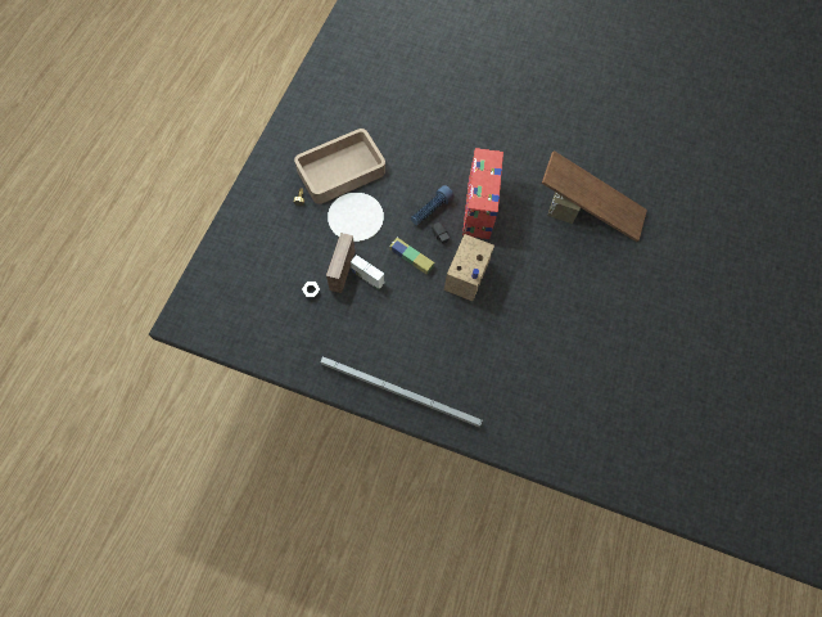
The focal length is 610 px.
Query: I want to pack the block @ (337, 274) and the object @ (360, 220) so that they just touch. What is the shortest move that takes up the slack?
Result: 0.017 m
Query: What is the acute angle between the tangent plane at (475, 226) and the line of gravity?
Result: 0°
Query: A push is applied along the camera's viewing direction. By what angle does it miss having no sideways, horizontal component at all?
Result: 22°
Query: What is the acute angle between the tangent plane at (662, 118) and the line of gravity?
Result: 90°
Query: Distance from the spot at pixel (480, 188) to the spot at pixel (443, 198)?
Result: 0.097 m
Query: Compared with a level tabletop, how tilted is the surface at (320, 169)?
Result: 0°
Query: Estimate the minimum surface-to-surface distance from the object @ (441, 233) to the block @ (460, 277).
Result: 0.028 m
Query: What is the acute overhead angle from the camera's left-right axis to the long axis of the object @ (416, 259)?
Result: 36°
